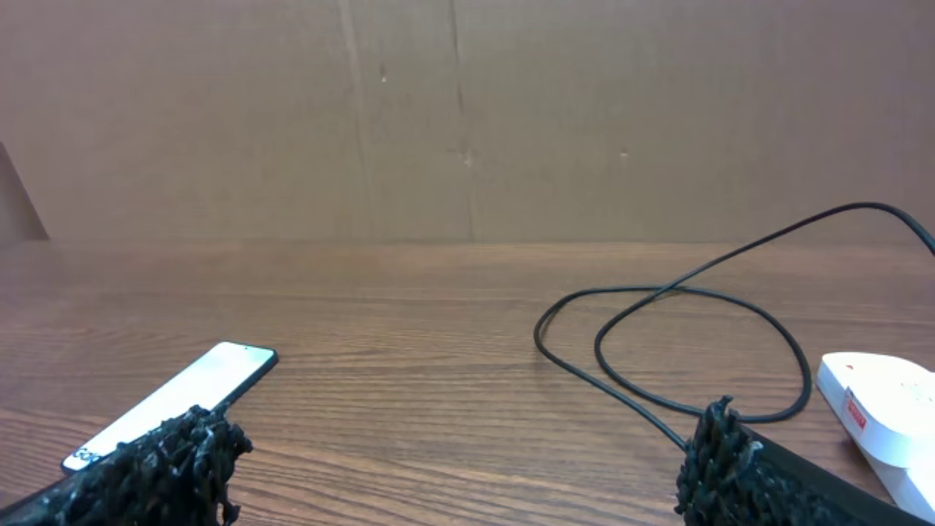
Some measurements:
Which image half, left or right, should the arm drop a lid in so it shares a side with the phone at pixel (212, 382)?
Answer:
left
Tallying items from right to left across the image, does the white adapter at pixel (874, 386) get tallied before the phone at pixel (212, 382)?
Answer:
yes
